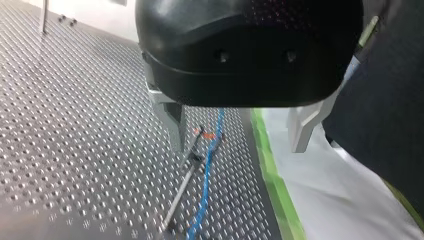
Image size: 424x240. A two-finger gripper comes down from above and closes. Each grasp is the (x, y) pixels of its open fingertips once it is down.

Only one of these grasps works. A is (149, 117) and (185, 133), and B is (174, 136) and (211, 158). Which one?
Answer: B

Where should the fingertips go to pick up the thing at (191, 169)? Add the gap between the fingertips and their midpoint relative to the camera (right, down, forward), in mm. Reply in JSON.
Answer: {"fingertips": [[186, 137], [205, 158]], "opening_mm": 40, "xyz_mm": [-23, 22, 360]}

